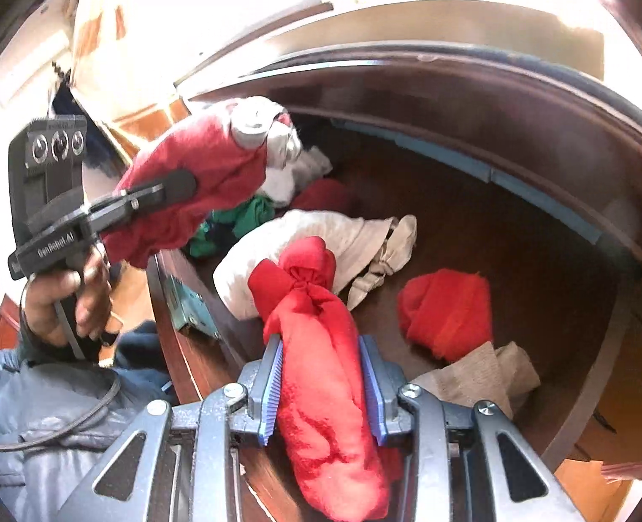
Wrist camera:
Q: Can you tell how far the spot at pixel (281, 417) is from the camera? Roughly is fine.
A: 9 centimeters.
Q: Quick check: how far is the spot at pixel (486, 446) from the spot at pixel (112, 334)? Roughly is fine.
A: 30 centimeters.
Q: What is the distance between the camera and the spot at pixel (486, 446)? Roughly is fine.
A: 5 centimeters.
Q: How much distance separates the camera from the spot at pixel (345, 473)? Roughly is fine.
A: 7 centimeters.
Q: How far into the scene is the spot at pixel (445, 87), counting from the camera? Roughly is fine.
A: 10 centimeters.
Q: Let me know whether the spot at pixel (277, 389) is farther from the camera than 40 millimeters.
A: Yes.
